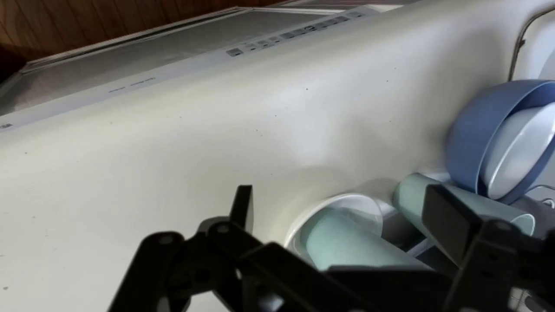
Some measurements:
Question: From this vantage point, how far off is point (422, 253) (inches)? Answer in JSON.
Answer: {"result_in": 17.6}

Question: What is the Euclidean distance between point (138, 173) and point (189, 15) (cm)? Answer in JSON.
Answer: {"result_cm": 90.7}

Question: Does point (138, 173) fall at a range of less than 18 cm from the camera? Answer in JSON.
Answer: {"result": false}

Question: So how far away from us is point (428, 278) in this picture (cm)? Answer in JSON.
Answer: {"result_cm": 9.1}

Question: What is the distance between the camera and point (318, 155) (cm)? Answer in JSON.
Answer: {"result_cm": 32.7}

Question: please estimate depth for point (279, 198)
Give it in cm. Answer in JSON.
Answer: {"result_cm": 32.6}

